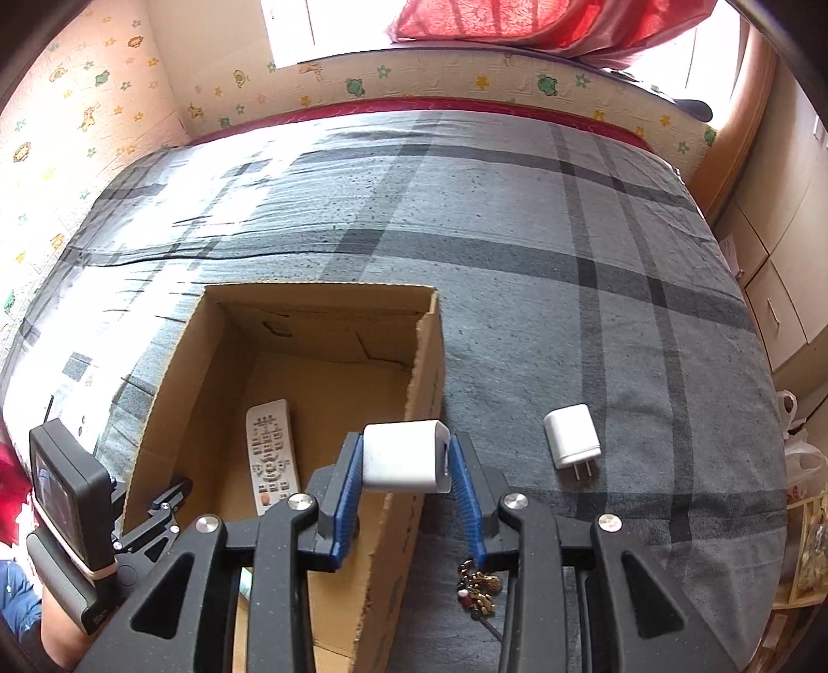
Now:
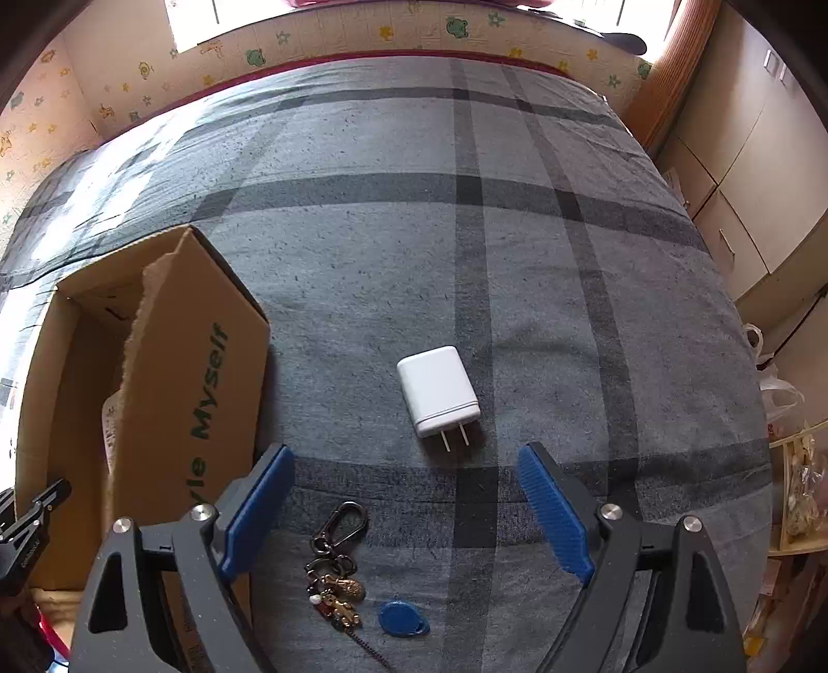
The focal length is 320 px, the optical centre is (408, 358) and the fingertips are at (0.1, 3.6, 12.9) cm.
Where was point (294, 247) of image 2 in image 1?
[453, 302]
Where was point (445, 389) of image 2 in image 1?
[580, 435]
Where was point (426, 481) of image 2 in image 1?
[558, 500]
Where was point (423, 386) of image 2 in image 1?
[566, 432]
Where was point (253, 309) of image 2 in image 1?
[443, 358]
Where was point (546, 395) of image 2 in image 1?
[638, 444]
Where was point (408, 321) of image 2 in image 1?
[550, 381]
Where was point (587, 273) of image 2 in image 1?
[668, 353]
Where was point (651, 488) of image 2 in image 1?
[698, 517]
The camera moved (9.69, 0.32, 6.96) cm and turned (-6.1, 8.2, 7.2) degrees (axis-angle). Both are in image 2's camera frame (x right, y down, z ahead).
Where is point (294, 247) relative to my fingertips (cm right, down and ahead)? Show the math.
In image 1: (453, 302)
Lens distortion: too large to triangulate
Depth by eye ≈ 27.4 cm
Right of the camera ≈ -10.7 cm
Down from the camera ≈ -10.5 cm
From the fingertips = (right, down, depth) − fingertips = (-10.7, -10.5, 27.4) − (0.1, 3.6, 12.9) = (-10.8, -14.1, 14.5) cm
Between the fingers? no
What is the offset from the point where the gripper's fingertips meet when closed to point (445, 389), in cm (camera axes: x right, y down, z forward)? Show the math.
In image 1: (580, 435)
Lens distortion: too large to triangulate
Depth by eye ≈ 19.8 cm
Right of the camera = (x − centre x) × depth ÷ focal length = (445 − 408) × 19.8 ÷ 320 = 2.3 cm
Down from the camera = (y − centre y) × depth ÷ focal length = (389 − 358) × 19.8 ÷ 320 = 1.9 cm
From the fingertips = (right, down, depth) − fingertips = (2.3, 1.9, 19.8) − (0.1, 3.6, 12.9) = (2.2, -1.7, 6.9) cm
Between the fingers? no
